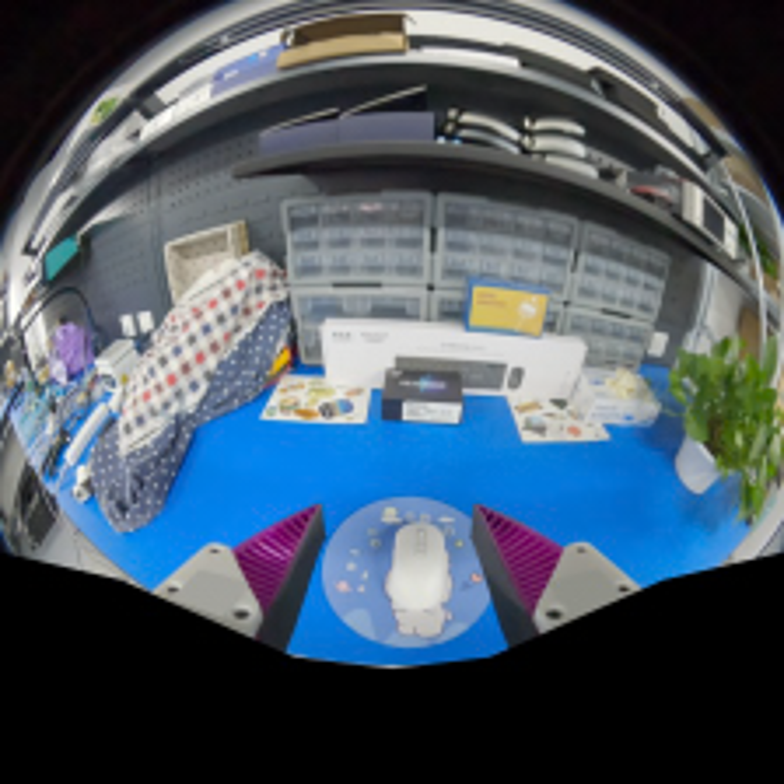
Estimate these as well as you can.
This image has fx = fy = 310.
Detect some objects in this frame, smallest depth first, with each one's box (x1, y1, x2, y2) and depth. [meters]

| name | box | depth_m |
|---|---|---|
| white computer mouse | [385, 522, 452, 637] | 0.285 |
| round blue mouse pad | [322, 497, 490, 648] | 0.314 |
| clear plastic drawer cabinet | [570, 224, 668, 322] | 0.474 |
| clear plastic drawer cabinet | [434, 192, 578, 301] | 0.491 |
| yellow and blue box | [466, 276, 550, 336] | 0.504 |
| clear plastic drawer cabinet | [280, 192, 434, 287] | 0.513 |
| cardboard box | [570, 371, 662, 427] | 0.524 |
| checkered cloth | [119, 252, 287, 455] | 0.529 |
| small black box | [382, 368, 462, 424] | 0.533 |
| sticker sheet | [508, 399, 609, 444] | 0.551 |
| clear plastic drawer cabinet | [564, 304, 654, 371] | 0.574 |
| cardboard box | [322, 318, 588, 399] | 0.585 |
| sticker sheet | [262, 374, 371, 424] | 0.601 |
| clear plastic drawer cabinet | [290, 287, 427, 364] | 0.605 |

